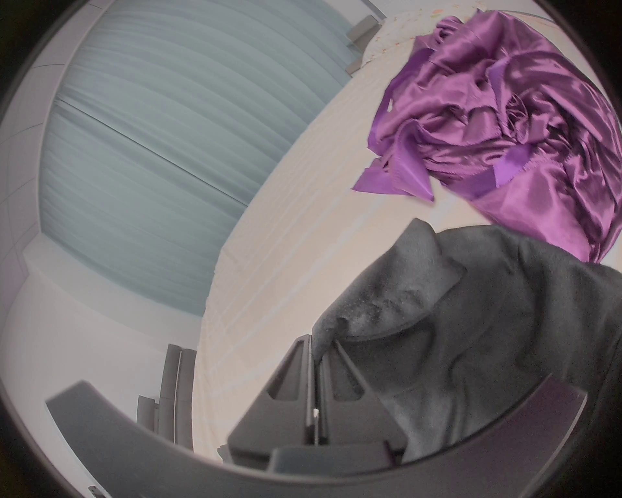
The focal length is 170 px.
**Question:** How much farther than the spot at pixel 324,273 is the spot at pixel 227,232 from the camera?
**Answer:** 1.194 m

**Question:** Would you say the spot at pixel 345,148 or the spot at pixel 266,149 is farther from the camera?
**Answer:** the spot at pixel 266,149

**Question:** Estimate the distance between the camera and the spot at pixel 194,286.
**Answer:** 1.659 m

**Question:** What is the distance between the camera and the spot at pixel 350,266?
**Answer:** 0.188 m

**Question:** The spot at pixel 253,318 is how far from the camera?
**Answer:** 0.312 m

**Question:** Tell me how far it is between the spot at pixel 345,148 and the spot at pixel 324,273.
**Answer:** 0.286 m

